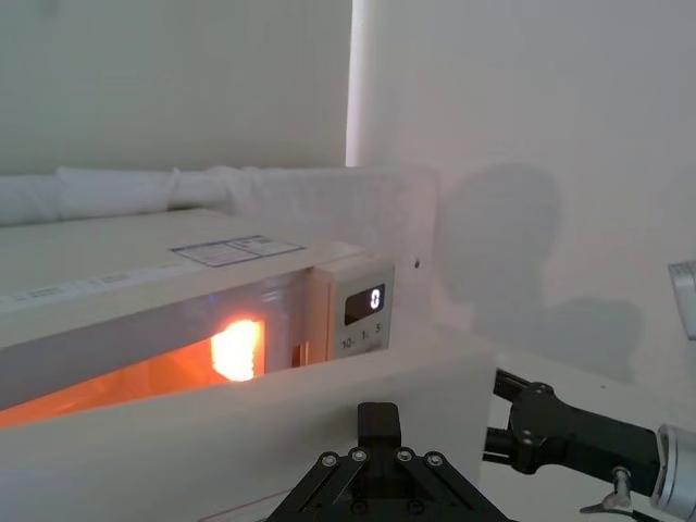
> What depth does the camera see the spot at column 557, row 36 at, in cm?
80.9 centimeters
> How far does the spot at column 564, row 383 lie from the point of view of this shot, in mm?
684 millimeters
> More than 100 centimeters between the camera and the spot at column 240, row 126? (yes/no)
No
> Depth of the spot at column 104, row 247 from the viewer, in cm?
33.8 centimeters
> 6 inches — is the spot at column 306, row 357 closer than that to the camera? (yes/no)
No
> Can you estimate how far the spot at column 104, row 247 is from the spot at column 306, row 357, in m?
0.181 meters
